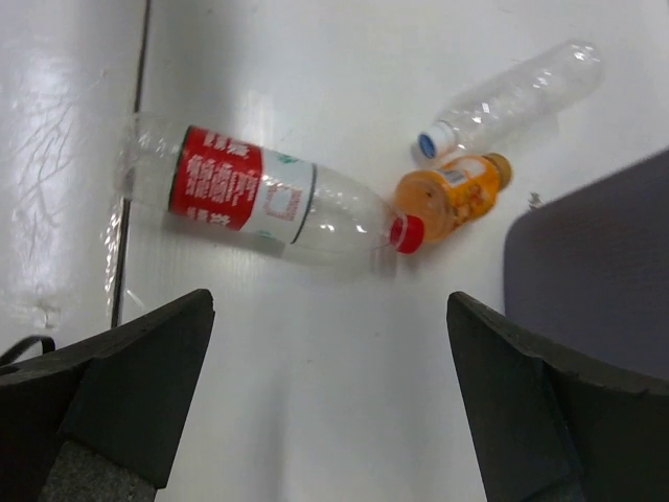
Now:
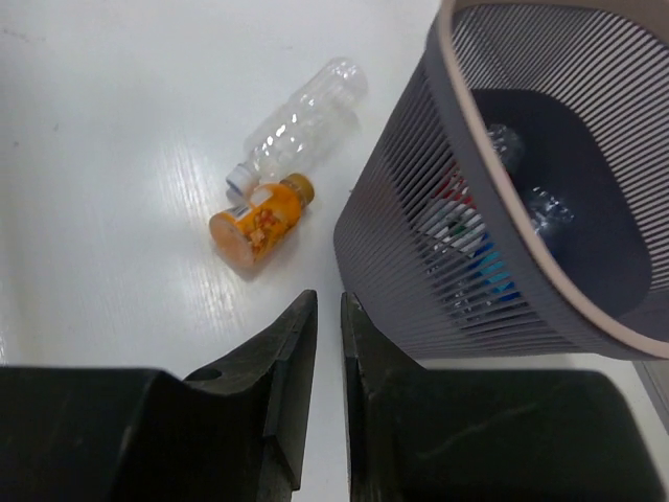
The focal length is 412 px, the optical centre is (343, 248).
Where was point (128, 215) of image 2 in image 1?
[306, 136]
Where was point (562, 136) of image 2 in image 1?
out of view
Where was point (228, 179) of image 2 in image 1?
[426, 134]
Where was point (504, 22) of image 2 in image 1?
out of view
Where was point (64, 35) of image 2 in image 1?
out of view
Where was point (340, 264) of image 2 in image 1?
[512, 273]
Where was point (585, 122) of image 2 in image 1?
out of view
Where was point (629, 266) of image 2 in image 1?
out of view
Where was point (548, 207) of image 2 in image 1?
out of view
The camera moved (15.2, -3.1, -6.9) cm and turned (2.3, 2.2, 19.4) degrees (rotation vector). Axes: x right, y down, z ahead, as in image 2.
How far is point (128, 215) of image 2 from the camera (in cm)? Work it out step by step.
Same point in image 1: (306, 136)
Lens distortion: small
Corrected for the turn = (306, 136) rotated by (-2.3, -2.2, -19.4) degrees = (258, 174)
Shift in x = 258 - 128 = 130 px
Pixels from centre = 258 - 343 = -85 px
Depth = (focal length * move right - pixels from centre * move ahead) / shift = (412 * 15.2 - (-85) * (-6.9)) / 130 = (6262.4 - 586.5) / 130 = 5675.9 / 130 = 43.7 cm
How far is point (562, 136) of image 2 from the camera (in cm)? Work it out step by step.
Same point in image 1: out of view, so can't triangulate
Estimated depth ≈ 39.8 cm
